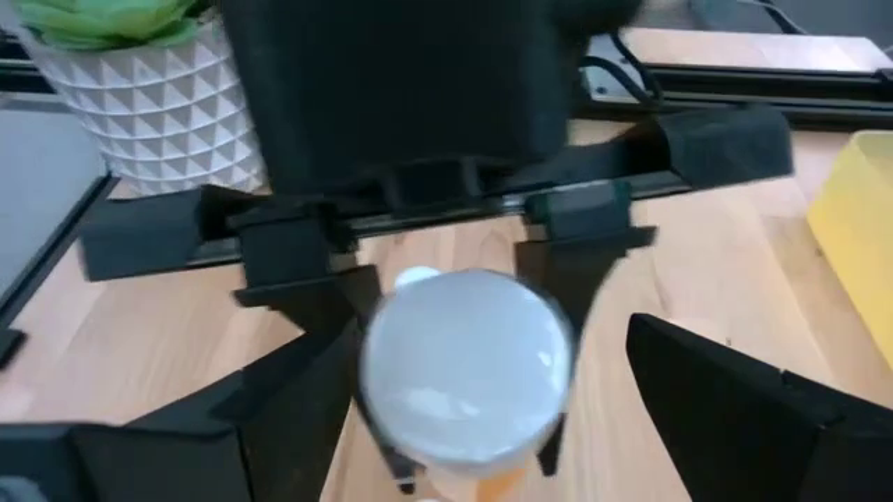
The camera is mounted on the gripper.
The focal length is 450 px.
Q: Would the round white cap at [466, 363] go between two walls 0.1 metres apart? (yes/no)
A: yes
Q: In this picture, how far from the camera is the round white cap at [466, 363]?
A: 9.5 centimetres
